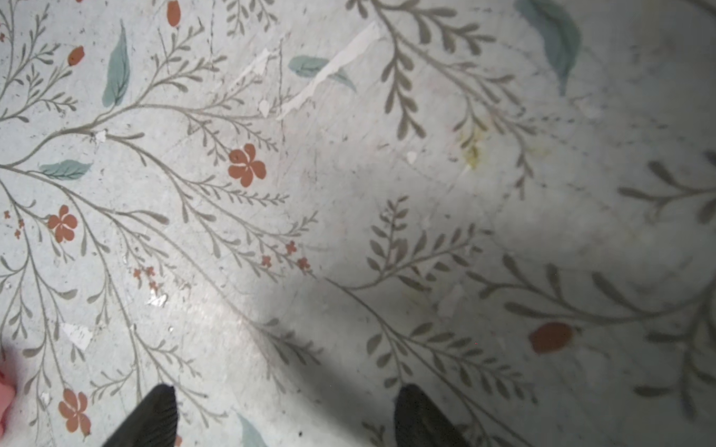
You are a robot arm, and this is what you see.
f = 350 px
Estimate the distance that separates the surface at [20, 186] and the surface at [689, 386]. Reply in plain English. -> approx 236 mm
Give me the depth of the surface at [414, 112]. Reply in plain English. -> Maybe 112 mm.
What distance is there between the surface at [292, 221] and the surface at [414, 112]? Reply in plain English. -> Straight line: 50 mm.
How far off is the surface at [292, 221] from whoever took this picture? Reply in plain English. -> It's about 118 mm away.
